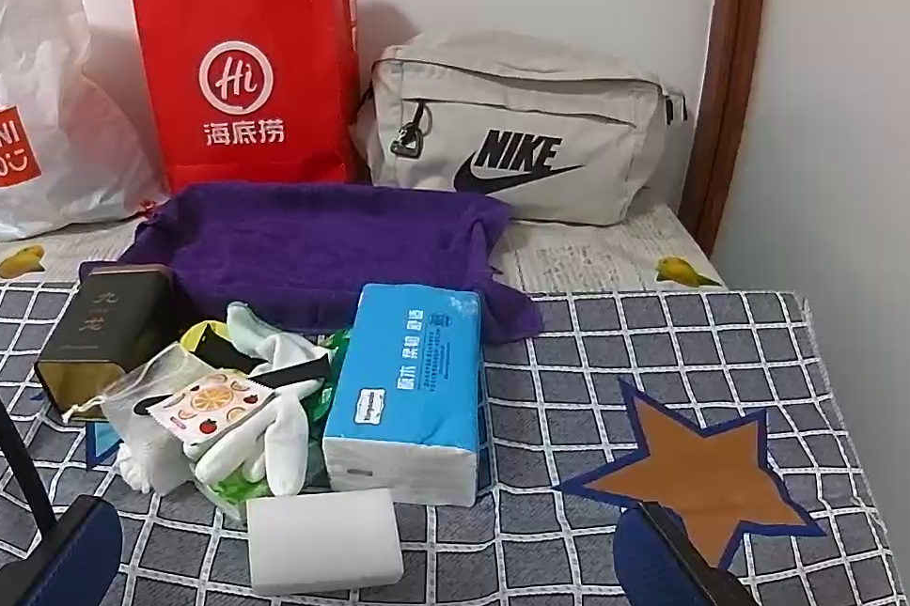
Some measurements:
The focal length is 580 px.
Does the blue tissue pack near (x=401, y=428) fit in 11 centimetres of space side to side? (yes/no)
yes
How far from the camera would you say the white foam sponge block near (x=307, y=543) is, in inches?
11.6 inches
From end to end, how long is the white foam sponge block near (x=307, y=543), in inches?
3.1 inches
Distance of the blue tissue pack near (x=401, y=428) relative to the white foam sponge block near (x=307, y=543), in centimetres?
8.3 centimetres
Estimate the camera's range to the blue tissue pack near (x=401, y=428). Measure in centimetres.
32.5 centimetres
